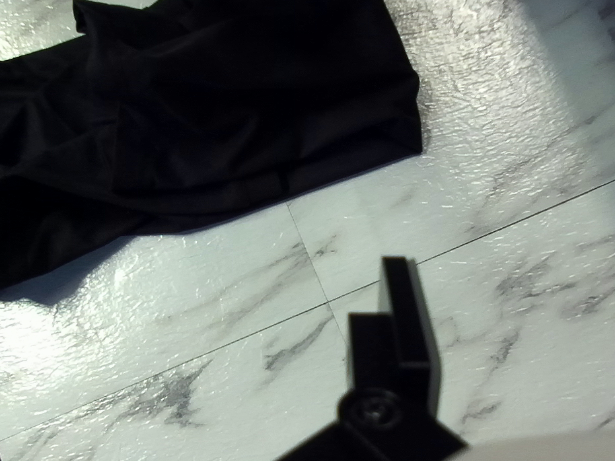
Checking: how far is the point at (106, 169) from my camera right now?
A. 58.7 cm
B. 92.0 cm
A
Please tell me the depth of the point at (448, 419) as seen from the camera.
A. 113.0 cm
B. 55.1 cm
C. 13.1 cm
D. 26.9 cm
B
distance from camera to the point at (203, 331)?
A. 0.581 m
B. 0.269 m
A
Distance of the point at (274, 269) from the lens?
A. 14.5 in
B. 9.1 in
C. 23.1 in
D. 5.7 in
C
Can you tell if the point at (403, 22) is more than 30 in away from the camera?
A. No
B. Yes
A
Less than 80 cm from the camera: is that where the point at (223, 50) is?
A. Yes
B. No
A
